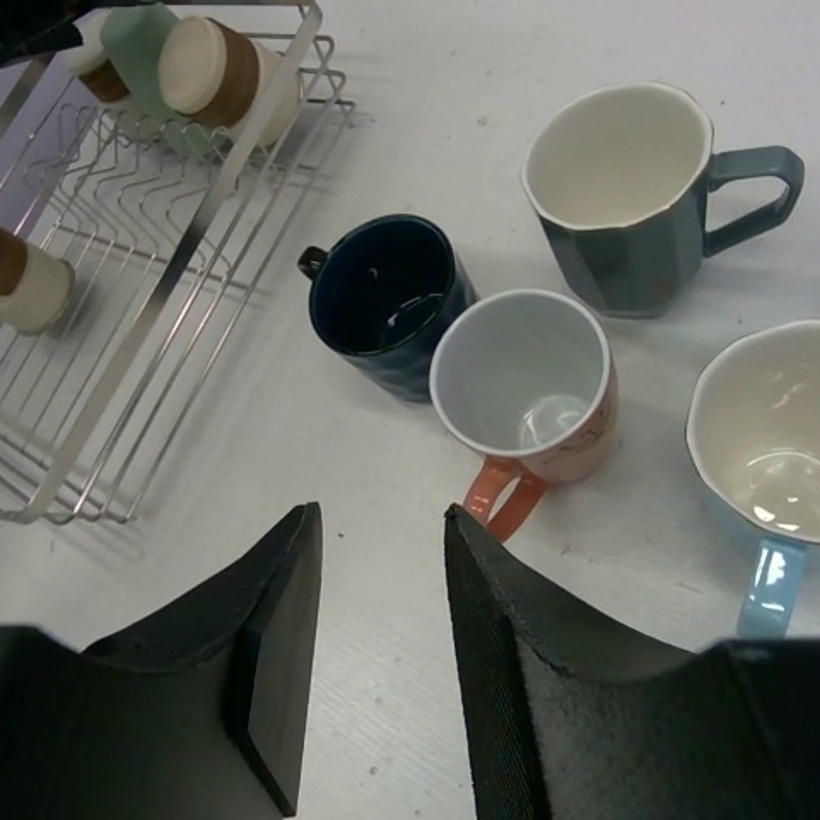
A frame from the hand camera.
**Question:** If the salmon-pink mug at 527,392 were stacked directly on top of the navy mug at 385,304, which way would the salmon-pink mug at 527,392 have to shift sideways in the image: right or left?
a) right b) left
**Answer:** b) left

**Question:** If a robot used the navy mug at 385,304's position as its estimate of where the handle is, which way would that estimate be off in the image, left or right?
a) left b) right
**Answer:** a) left

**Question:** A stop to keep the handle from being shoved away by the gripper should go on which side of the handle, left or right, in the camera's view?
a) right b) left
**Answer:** a) right

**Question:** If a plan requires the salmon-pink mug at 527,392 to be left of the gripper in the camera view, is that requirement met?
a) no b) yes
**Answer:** a) no

